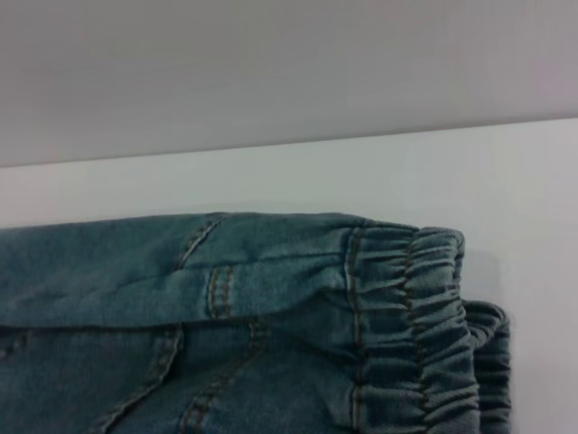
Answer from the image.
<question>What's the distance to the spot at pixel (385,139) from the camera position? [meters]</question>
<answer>The distance from the camera to the spot at pixel (385,139) is 0.330 m.</answer>
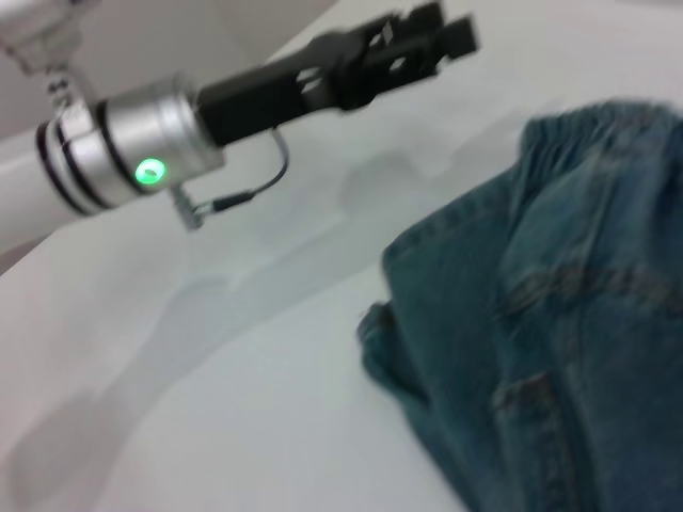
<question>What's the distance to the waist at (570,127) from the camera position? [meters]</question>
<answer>The distance from the camera to the waist at (570,127) is 0.295 m.</answer>
